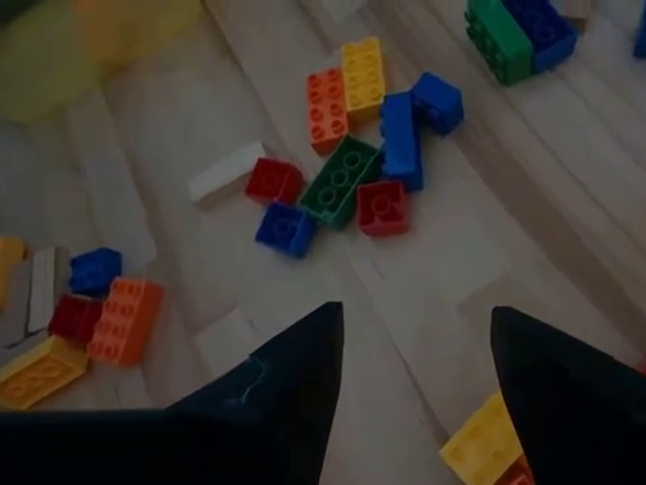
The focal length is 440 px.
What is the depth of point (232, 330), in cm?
32.5
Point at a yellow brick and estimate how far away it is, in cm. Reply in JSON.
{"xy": [22, 383], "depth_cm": 33.0}
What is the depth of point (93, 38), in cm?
42.2
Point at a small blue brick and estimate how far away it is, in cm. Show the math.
Position in the image: (401, 150)
Edges: (394, 94), (404, 184)
Apparent span = sqrt((404 - 394)**2 + (184 - 94)**2) = 91 px
True span ~ 6.6 cm
Distance = focal length * true span / apparent span = 440 * 6.6 / 91 = 31.9 cm
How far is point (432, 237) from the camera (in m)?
0.31
